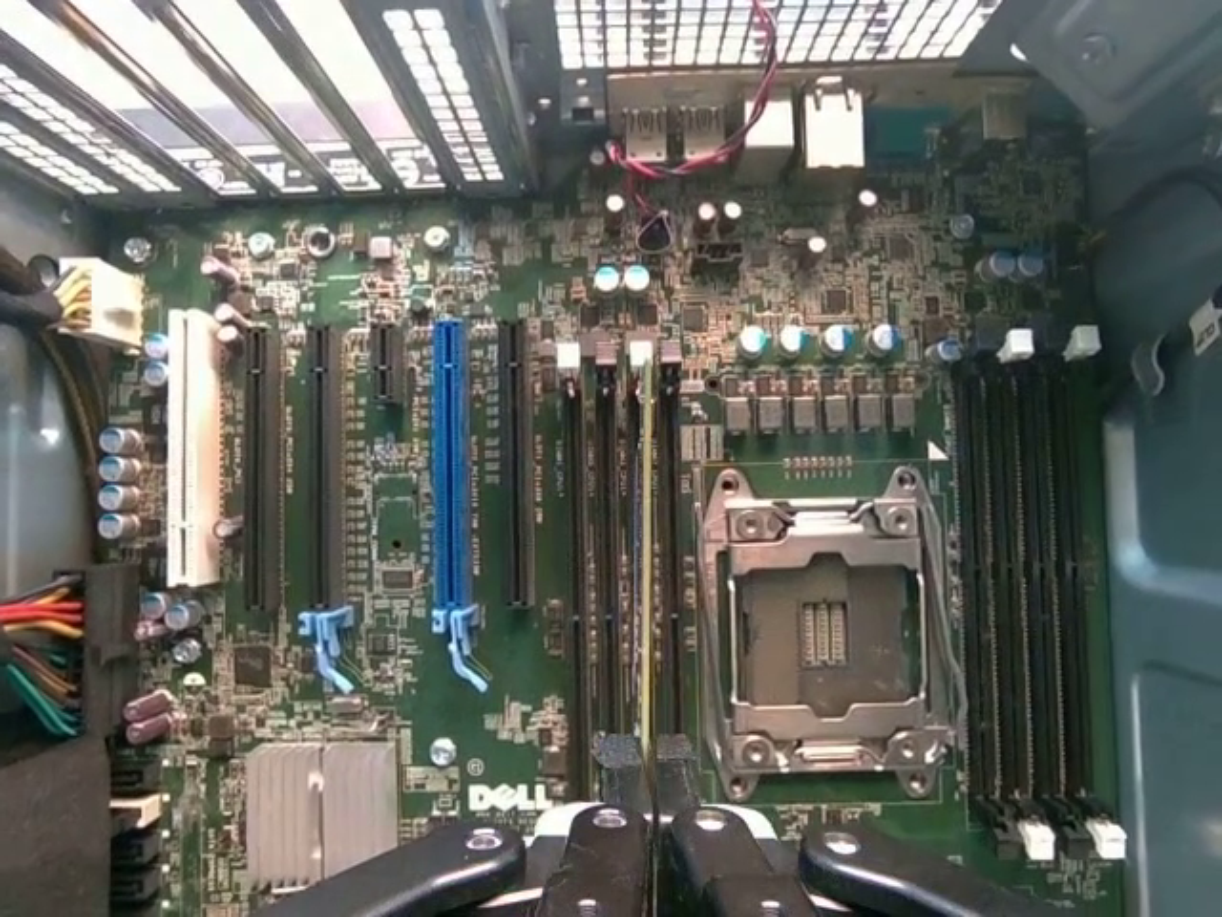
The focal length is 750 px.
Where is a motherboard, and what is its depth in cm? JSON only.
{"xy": [722, 463], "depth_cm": 24.0}
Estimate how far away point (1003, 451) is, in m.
0.235
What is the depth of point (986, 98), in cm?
22.1
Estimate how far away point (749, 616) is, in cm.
23.5
